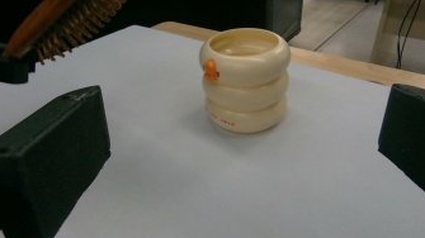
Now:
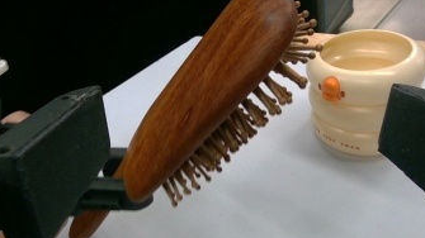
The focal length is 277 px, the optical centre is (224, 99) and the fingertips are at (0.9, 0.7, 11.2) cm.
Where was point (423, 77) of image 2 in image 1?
[284, 67]
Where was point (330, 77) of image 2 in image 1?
[210, 60]
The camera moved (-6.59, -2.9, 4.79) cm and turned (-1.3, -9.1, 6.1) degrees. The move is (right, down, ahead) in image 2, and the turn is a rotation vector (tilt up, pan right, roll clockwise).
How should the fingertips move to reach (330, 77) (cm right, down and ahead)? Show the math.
In image 1: (210, 60)
Lens distortion: small
With the camera's turn undone = (210, 60) rotated by (1.3, 9.1, -6.1) degrees = (250, 53)
Disparity in x = 250 - 330 = -80 px
Pixels from centre = 250 - 224 = 26 px
Depth = (focal length × move right - pixels from centre × move ahead) / disparity = (277 × (-6.59) - 26 × 4.79) / (-80) = (-1825.43 - 124.54) / (-80) = -1949.97 / (-80) = 24.4 cm
Right of the camera = (x - centre x) × depth / focal length = (330 - 224) × 24.4 / 277 = 9.3 cm
Down from the camera = (y - centre y) × depth / focal length = (77 - 99) × 24.4 / 277 = -1.9 cm
Offset = (right, down, depth) - fingertips = (9.3, -1.9, 24.4) - (0.9, 0.7, 11.2) = (8.4, -2.6, 13.2) cm
If I closed now, would that point be between the fingertips? no
